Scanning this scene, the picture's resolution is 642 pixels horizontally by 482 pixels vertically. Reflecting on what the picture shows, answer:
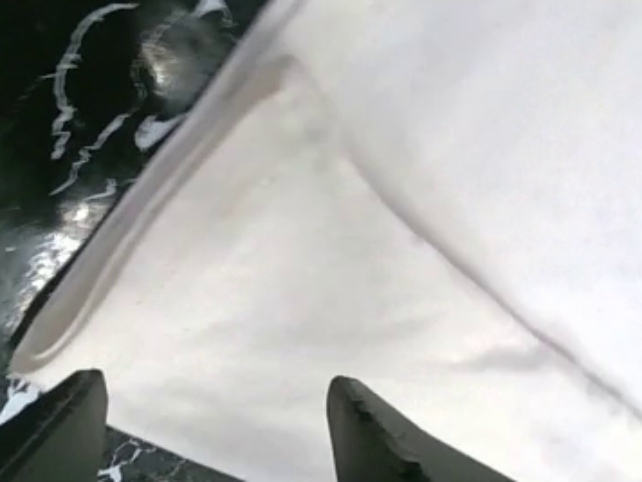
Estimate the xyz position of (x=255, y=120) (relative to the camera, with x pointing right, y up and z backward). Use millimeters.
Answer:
(-17, 30, -178)

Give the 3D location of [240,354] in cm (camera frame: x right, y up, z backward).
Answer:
(-2.4, -3.4, -20.7)

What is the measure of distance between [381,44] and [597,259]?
0.12 m

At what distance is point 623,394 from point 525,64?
0.15m

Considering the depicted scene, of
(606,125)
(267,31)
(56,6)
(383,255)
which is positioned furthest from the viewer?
(606,125)

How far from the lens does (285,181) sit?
0.19 metres

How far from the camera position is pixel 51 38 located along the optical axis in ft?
0.51

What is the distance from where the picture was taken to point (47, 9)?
152mm

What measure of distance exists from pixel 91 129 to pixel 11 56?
24 mm

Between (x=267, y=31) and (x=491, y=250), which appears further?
(x=491, y=250)

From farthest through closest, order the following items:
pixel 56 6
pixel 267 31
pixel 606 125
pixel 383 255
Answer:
1. pixel 606 125
2. pixel 383 255
3. pixel 267 31
4. pixel 56 6

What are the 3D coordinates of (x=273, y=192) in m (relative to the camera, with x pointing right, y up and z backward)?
(-0.013, 0.013, -0.185)

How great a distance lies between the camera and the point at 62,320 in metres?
0.18

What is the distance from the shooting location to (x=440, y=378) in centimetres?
24.2

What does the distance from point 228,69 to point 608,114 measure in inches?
4.79

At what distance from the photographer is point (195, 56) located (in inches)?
6.71

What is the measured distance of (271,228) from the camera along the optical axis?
190mm

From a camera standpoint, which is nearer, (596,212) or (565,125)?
(565,125)

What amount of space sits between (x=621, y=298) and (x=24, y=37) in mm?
219

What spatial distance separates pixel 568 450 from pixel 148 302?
188mm

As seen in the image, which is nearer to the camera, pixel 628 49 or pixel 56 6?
pixel 56 6

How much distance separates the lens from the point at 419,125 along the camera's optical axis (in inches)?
7.99

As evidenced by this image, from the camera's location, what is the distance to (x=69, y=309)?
18.0 centimetres
